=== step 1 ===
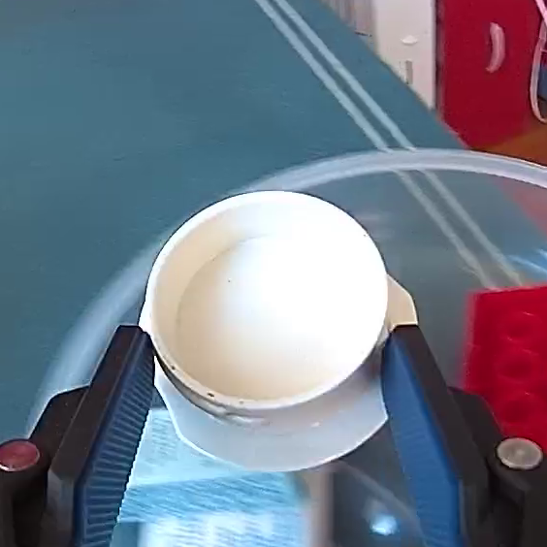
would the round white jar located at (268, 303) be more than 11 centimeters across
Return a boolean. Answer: false
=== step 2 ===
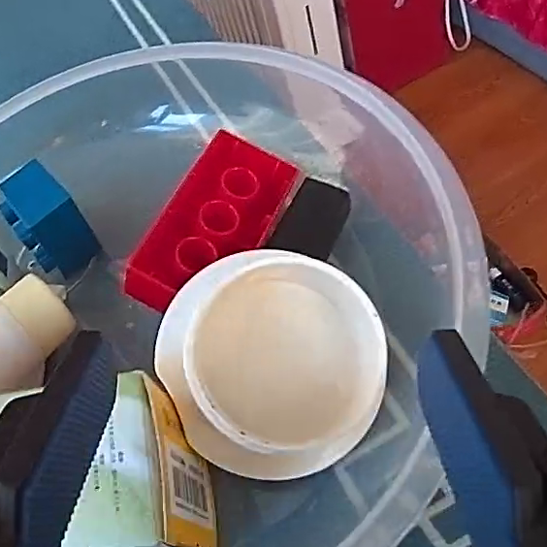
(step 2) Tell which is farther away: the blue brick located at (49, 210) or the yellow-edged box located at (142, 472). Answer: The blue brick sits farther back.
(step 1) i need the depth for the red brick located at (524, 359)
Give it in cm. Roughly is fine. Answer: Somewhere near 15 centimeters.
